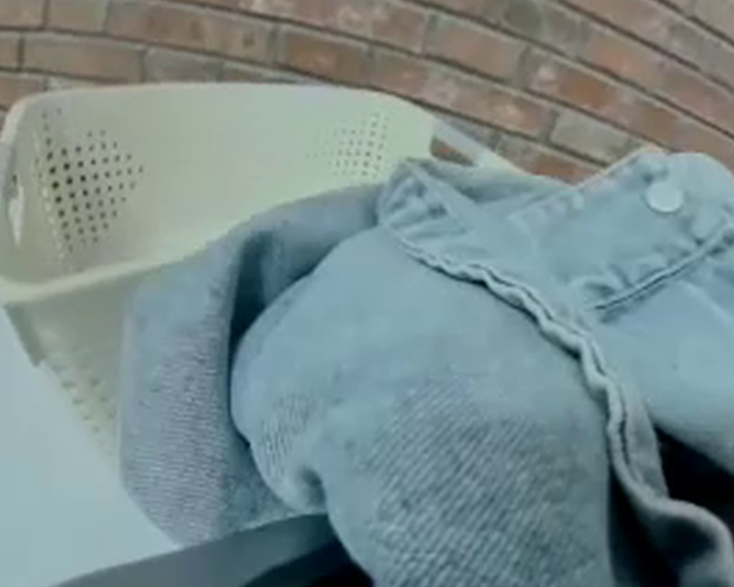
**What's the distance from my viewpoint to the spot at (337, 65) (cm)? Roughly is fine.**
52

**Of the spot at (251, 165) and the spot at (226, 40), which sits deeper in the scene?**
spot at (226, 40)

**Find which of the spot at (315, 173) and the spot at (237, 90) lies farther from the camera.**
spot at (315, 173)

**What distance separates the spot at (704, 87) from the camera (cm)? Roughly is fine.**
41

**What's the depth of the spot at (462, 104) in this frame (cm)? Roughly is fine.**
51

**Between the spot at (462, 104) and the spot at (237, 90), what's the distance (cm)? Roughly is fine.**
27

